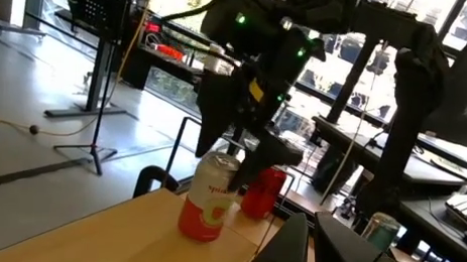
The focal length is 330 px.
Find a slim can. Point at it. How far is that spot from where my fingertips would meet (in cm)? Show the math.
Where the fingertips would meet: pixel (307, 226), depth: about 11.0 cm
Slim can: pixel (382, 227), depth: about 61.1 cm
Ahead = object depth - fingertip depth = 61.1 - 11.0 = 50.1 cm
Right of the fingertips: about 18.8 cm
Down from the fingertips: about 9.0 cm
Distance = sqrt(ahead^2 + right^2 + down^2) = sqrt(50.1^2 + 18.8^2 + 9.0^2) = 54.3 cm
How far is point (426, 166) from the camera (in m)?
1.245
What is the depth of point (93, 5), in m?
2.153
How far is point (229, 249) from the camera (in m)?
0.487
